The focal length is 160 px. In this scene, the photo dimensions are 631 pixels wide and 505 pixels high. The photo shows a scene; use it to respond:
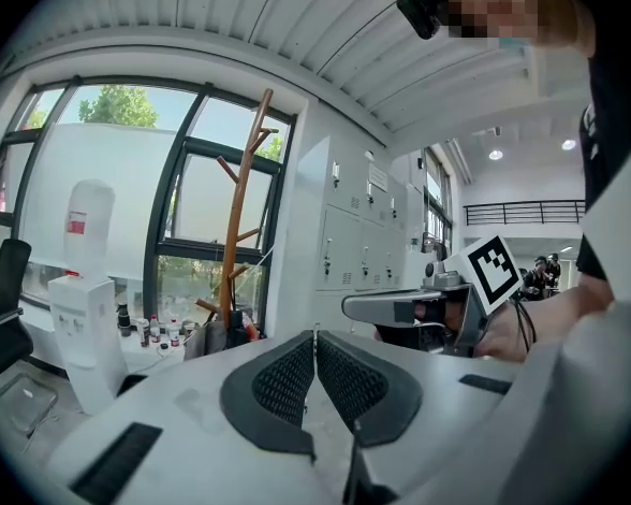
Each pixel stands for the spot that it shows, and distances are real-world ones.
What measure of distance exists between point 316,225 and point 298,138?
3.141 feet

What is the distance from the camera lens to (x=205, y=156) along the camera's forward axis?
1.078 meters

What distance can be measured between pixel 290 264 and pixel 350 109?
1.744 meters

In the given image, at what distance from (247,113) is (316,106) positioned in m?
0.683

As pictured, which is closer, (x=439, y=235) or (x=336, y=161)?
(x=336, y=161)

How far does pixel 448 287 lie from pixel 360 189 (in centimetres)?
93.2

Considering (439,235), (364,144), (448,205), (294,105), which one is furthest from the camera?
(448,205)

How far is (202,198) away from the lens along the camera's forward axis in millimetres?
1141

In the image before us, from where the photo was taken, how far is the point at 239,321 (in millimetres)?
422

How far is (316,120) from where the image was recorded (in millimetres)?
1254

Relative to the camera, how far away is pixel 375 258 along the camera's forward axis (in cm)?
103.7

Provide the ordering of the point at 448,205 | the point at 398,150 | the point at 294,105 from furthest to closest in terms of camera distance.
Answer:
the point at 448,205, the point at 398,150, the point at 294,105

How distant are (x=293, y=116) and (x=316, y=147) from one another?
0.919 m

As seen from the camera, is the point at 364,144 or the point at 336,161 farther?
the point at 364,144

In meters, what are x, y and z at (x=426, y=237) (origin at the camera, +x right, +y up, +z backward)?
(1.987, 0.259, -2.585)

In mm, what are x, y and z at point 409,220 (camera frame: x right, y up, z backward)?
(843, 284, -1331)

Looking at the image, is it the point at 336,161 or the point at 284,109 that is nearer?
the point at 336,161

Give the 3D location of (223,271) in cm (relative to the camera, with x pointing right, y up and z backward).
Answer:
(-26.1, -5.4, -42.2)

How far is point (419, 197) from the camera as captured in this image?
4.905ft

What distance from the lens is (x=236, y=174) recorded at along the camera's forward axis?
1.254m

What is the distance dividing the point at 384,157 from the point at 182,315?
9.002 ft

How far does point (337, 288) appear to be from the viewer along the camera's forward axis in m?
0.868

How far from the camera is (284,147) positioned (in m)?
1.379
